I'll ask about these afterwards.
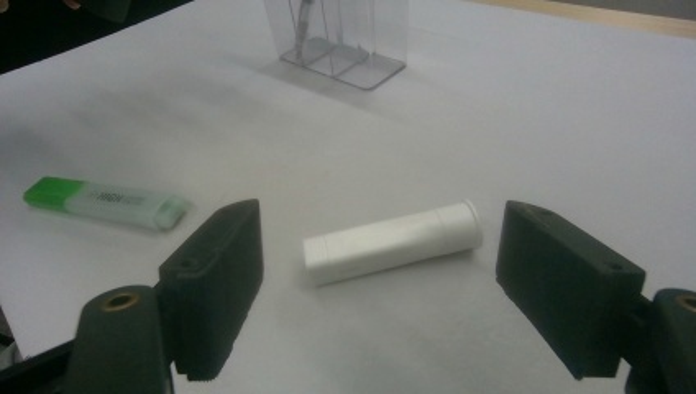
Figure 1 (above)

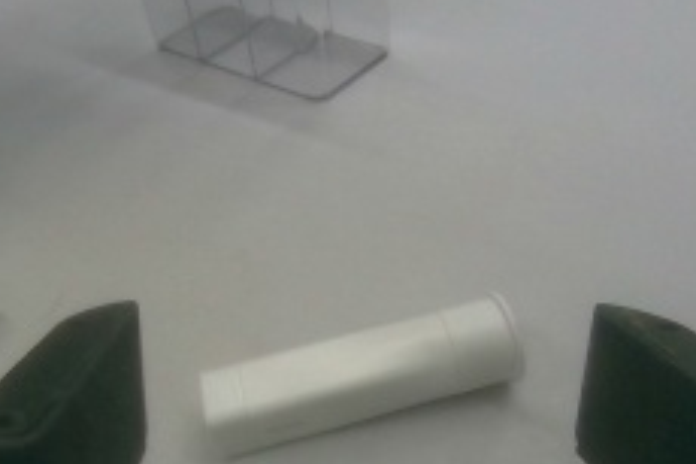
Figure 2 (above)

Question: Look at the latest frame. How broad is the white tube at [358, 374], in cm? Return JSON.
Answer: {"value_cm": 2.4}

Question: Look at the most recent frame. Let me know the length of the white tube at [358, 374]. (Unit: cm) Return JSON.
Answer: {"value_cm": 8.8}

